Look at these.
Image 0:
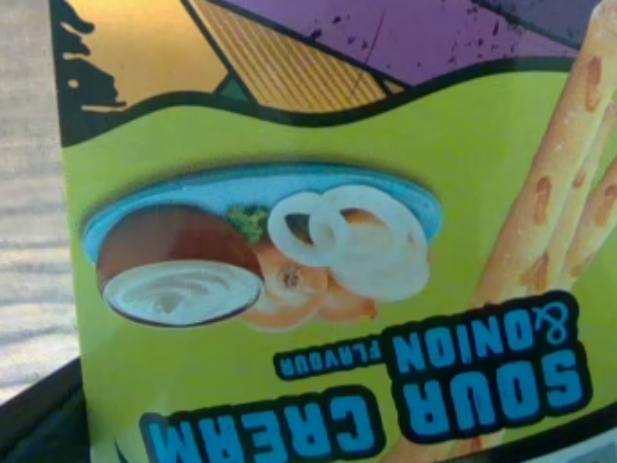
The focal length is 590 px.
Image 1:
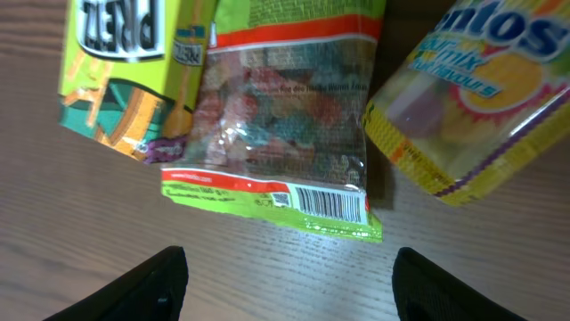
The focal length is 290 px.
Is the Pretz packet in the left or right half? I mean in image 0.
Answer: Right.
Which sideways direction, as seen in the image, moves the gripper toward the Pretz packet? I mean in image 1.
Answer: Left.
